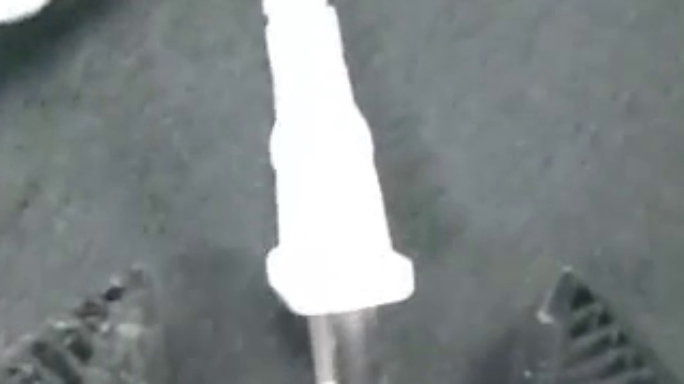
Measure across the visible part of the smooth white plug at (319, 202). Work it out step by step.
Physical size ≈ 4.0 cm
Opposite edges: (264, 12), (351, 310)
Apparent size = √((351 − 264)² + (310 − 12)²) = 310 px
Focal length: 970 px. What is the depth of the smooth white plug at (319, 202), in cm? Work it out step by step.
Distance = focal length × physical size ÷ apparent size = 970 × 4.0 ÷ 310 = 12.5 cm
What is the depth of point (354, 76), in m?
0.131
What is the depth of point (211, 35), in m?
0.128
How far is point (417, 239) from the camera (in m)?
0.136
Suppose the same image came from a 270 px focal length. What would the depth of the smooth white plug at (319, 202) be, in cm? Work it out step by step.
Distance = focal length × physical size ÷ apparent size = 270 × 4.0 ÷ 310 = 3.5 cm
